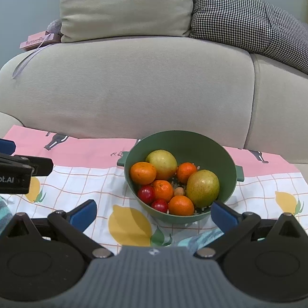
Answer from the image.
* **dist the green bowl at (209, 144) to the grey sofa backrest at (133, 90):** 23.4 cm
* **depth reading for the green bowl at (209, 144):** 35.0 cm
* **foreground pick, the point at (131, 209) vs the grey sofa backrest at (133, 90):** the point at (131, 209)
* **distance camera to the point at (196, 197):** 29.8 cm
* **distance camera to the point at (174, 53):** 40.2 cm
